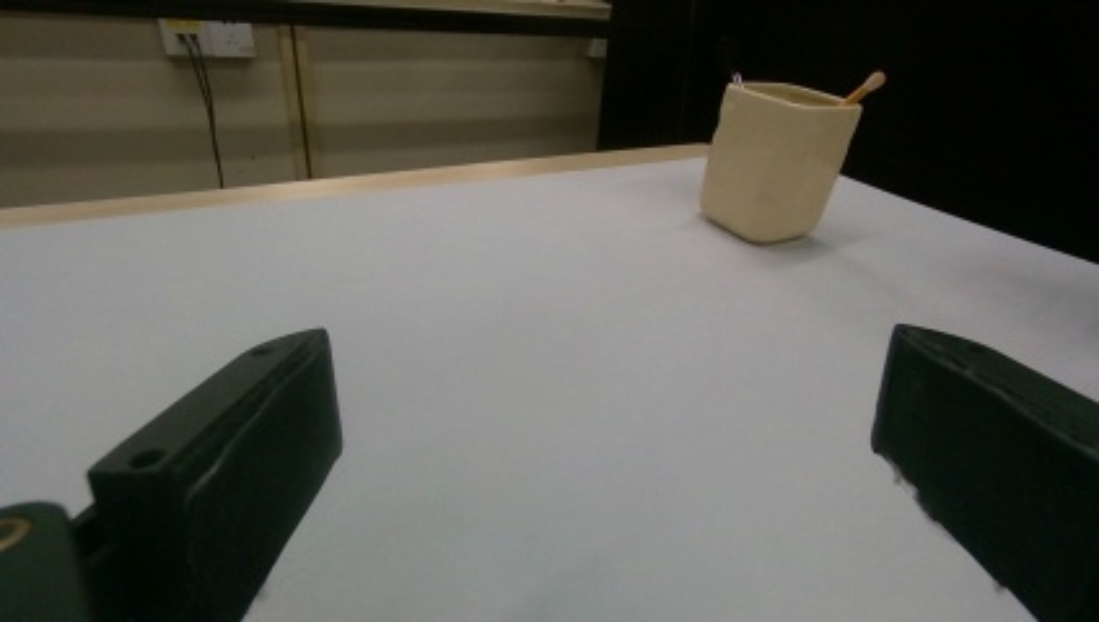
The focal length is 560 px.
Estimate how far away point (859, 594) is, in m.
0.197
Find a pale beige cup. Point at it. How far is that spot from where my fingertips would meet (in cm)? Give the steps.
Where the fingertips would meet: pixel (598, 349), depth ≈ 11.4 cm
Pale beige cup: pixel (784, 133), depth ≈ 40.3 cm
Forward = object depth − fingertip depth = 40.3 − 11.4 = 28.9 cm
Right of the fingertips ≈ 15.8 cm
Down from the fingertips ≈ -13.6 cm
Distance = √(forward² + right² + down²) = √(28.9² + 15.8² + (-13.6)²) = 35.6 cm
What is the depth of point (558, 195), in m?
0.498
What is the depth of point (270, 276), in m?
0.333
